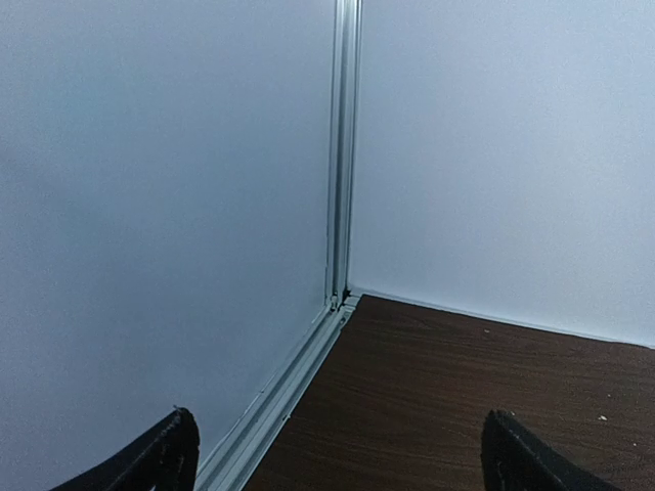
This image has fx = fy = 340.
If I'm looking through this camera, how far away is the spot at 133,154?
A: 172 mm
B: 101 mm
A
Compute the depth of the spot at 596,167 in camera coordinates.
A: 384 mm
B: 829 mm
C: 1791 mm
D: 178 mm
A
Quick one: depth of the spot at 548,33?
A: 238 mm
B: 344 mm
B
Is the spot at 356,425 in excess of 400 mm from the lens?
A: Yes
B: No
B
